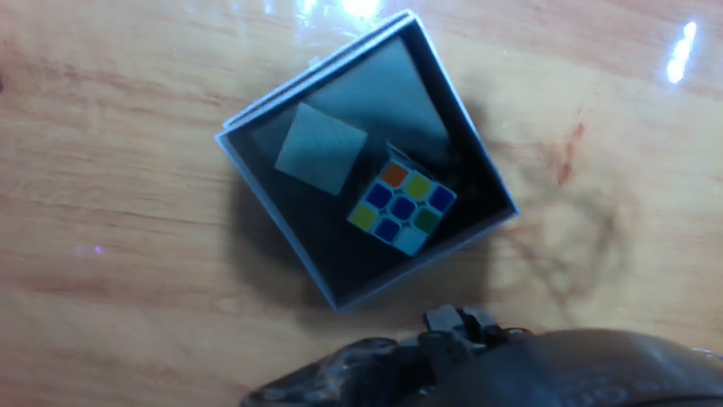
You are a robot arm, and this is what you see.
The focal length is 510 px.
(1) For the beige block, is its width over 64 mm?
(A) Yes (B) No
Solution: B
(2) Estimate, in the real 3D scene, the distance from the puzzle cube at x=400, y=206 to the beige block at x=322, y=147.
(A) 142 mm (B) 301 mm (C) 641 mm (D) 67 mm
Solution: D
